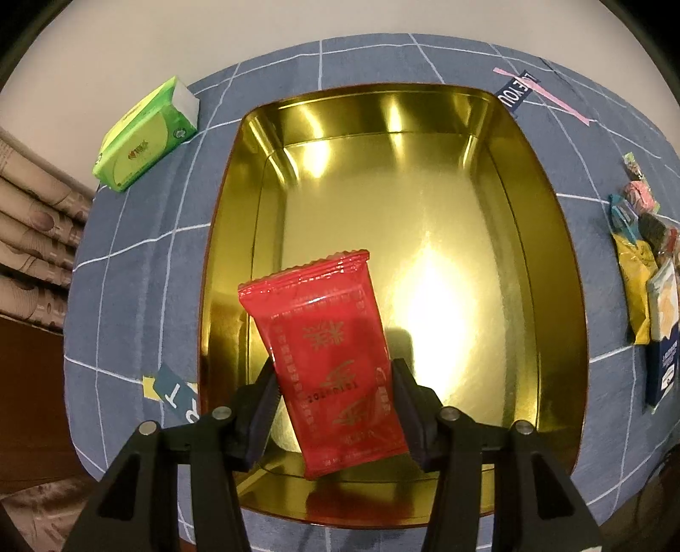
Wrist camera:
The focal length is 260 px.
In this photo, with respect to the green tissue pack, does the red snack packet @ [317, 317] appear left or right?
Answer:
right
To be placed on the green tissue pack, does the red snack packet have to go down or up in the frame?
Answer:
up
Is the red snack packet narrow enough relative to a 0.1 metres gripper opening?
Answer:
yes
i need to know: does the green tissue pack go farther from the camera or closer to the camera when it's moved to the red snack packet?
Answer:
closer
